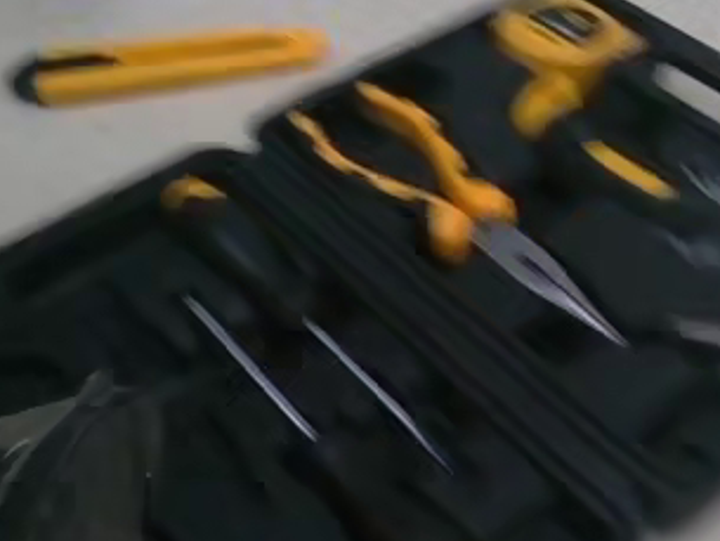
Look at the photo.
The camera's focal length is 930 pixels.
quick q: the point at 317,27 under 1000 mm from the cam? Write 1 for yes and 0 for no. 1
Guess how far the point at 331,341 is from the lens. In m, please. 0.314 m.
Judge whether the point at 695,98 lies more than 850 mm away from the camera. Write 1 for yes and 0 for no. 0
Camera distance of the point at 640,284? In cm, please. 31.5 cm.
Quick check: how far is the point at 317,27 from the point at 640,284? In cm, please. 24.0 cm.
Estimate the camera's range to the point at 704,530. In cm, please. 27.5 cm.
